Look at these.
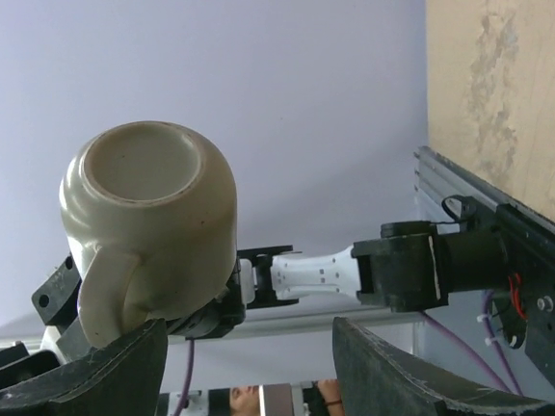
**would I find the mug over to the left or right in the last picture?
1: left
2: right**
1

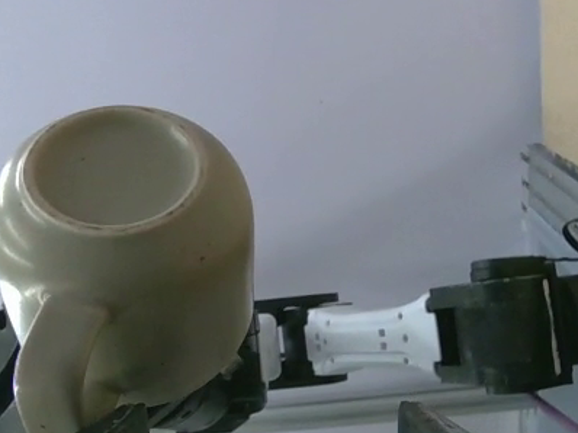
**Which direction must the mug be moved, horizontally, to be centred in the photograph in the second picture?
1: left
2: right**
2

